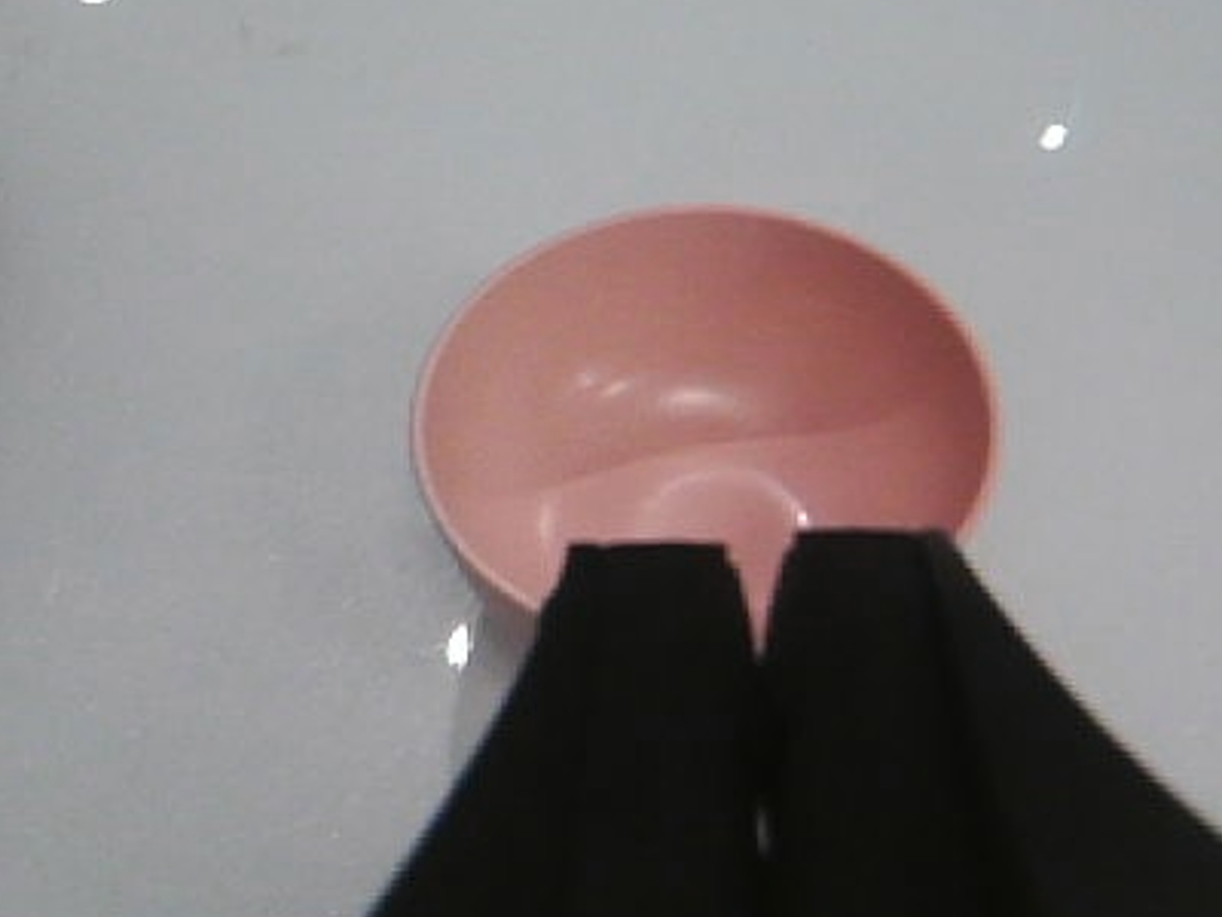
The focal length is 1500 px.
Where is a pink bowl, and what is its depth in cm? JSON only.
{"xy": [737, 380], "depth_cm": 40.0}
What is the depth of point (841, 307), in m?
0.390
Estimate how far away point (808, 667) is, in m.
0.101
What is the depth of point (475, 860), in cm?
8.0
